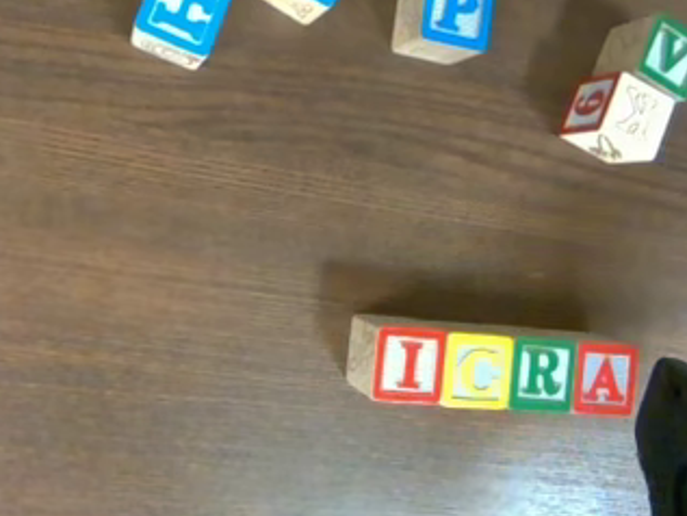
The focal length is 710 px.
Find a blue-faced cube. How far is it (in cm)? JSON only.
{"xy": [178, 22], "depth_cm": 26.8}
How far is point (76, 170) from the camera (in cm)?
28.8
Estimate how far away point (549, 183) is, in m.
0.332
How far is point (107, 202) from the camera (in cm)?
29.0
